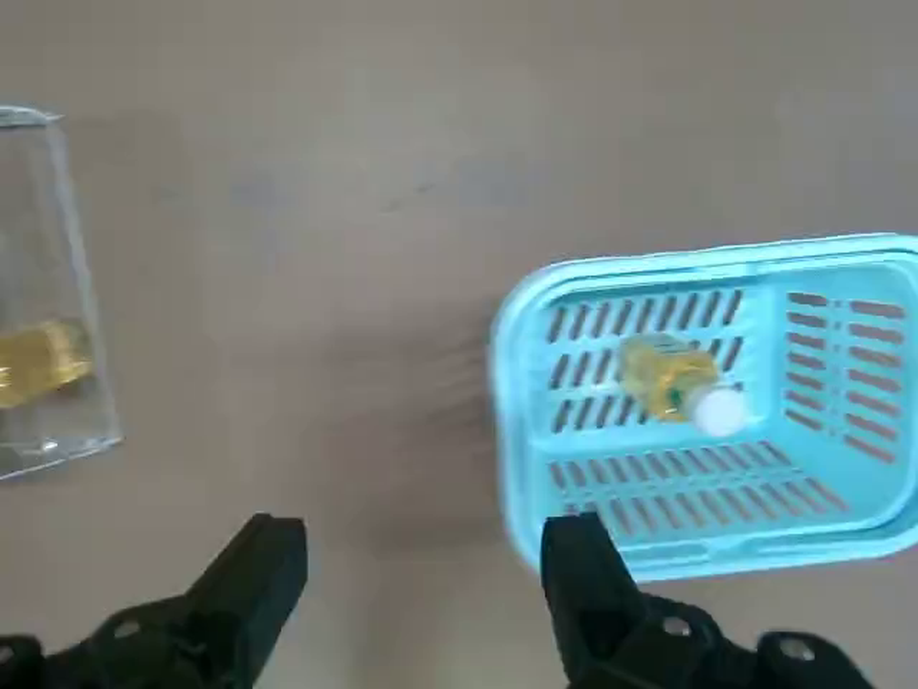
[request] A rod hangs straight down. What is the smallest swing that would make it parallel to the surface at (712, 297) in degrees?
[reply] 88
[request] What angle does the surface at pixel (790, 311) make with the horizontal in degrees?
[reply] 81
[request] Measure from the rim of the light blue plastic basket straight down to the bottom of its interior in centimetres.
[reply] 17.8
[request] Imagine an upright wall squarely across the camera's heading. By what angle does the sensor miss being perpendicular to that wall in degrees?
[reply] 11
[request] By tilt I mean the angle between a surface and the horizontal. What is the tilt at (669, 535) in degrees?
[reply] 80
